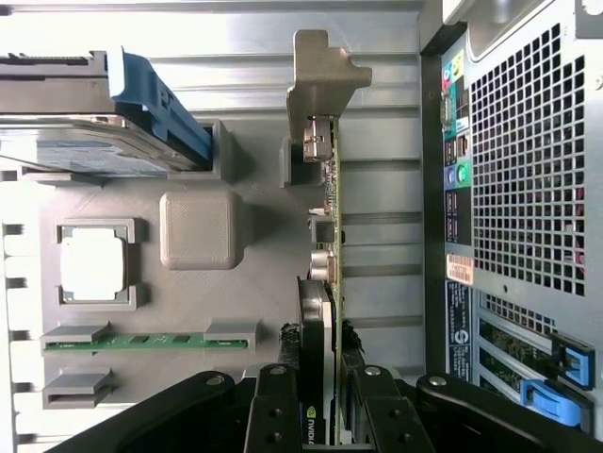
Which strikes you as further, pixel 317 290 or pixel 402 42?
pixel 402 42

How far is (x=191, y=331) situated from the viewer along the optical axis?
27.4 cm

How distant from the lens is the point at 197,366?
27.3 cm

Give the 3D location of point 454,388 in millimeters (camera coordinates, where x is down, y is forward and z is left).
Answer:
(41, 96, -40)

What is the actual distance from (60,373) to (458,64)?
0.352m

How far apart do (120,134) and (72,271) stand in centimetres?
15.8

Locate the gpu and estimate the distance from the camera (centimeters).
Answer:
[317,326], 13.2 centimeters

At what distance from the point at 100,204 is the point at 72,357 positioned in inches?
4.50

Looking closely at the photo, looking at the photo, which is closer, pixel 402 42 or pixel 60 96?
pixel 60 96

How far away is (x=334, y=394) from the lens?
0.130m

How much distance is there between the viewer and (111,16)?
27.2 cm

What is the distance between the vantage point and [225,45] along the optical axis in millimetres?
274

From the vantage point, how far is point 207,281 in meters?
0.273

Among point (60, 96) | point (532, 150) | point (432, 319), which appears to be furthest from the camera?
point (432, 319)

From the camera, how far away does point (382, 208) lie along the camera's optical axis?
11.07 inches

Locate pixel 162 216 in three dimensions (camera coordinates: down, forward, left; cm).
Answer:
(-0.5, 13.4, 5.0)

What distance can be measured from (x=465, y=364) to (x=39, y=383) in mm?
321

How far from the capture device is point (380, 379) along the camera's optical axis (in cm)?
10.1
